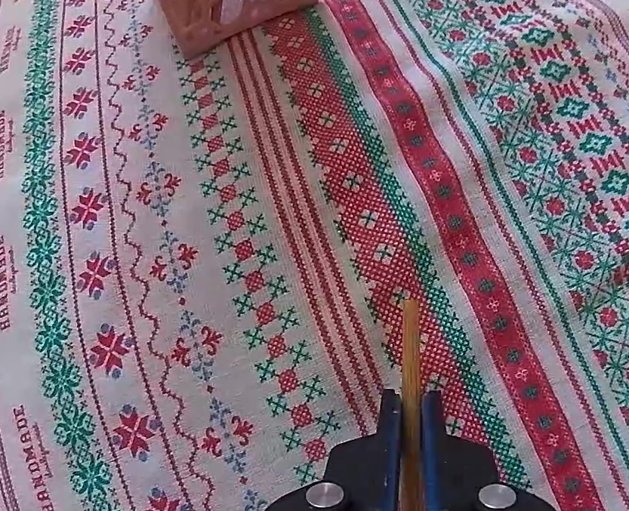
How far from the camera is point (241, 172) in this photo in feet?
0.529

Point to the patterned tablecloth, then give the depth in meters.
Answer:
(75,222), 0.165 meters

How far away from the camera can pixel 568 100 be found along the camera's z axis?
16.1 cm

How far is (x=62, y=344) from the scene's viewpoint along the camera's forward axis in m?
0.149

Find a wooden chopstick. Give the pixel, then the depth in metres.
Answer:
(411,350), 0.130 metres

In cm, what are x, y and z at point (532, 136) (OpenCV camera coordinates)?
(7.9, -4.6, 15.7)

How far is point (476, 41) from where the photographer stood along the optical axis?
171 millimetres

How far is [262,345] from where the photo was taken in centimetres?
14.2

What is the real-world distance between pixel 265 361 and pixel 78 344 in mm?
70

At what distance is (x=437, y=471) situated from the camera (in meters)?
0.081

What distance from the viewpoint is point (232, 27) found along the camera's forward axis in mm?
180

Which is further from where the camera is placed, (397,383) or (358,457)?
(397,383)

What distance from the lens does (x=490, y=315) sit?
0.450 ft

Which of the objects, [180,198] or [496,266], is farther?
[180,198]

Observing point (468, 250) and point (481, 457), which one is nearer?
point (481, 457)

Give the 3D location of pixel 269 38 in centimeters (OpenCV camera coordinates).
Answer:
(-2.3, -9.2, 18.4)

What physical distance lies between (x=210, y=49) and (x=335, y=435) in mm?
161

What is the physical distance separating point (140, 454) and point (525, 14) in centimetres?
23.4

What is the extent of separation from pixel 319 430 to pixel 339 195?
7.6 centimetres
